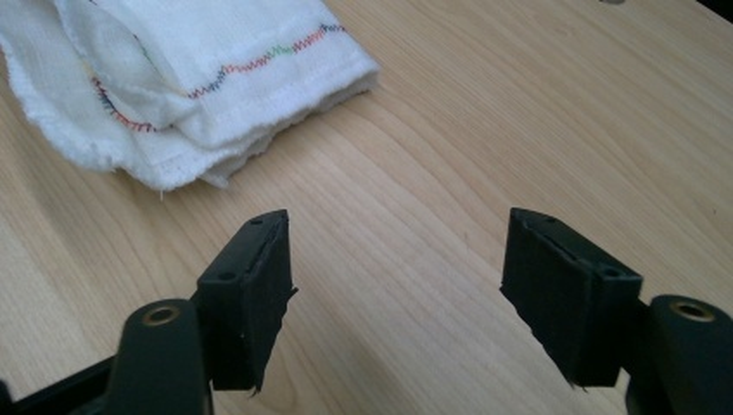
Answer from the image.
The depth of the spot at pixel (488,241) is 17.9 centimetres.
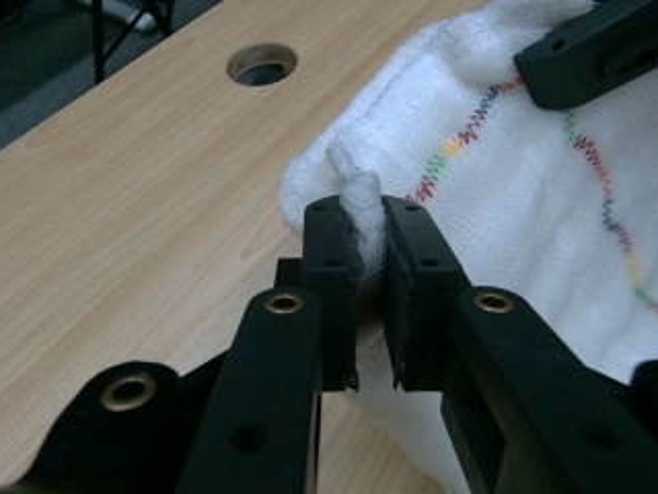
The depth of the spot at pixel (607,31) is 10.8 centimetres.
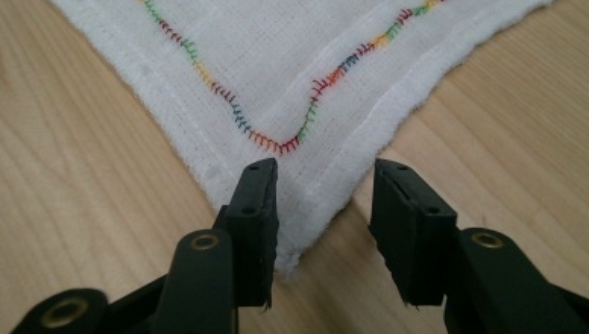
The depth of the spot at pixel (50,78) is 12.4 centimetres.
